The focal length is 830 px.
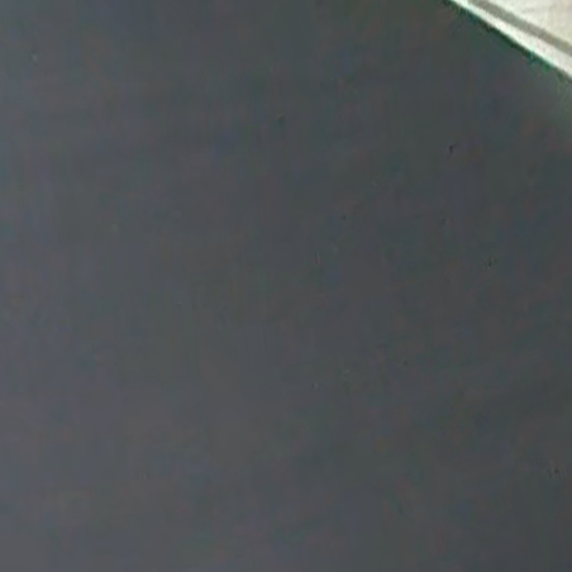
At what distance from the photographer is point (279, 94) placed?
117.3 centimetres

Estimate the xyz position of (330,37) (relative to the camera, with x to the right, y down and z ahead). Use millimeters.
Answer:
(57, -293, 1042)

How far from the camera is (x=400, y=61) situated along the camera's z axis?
106.8 centimetres

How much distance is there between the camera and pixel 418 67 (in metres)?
1.06

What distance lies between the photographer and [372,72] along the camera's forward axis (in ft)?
3.62

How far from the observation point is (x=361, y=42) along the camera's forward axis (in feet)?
3.52

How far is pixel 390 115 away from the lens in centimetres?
115.9

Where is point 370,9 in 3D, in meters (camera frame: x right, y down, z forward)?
(0.105, -0.332, 1.061)

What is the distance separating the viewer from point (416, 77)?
3.553ft

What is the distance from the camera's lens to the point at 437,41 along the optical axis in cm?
105.3

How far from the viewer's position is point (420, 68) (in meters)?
1.06
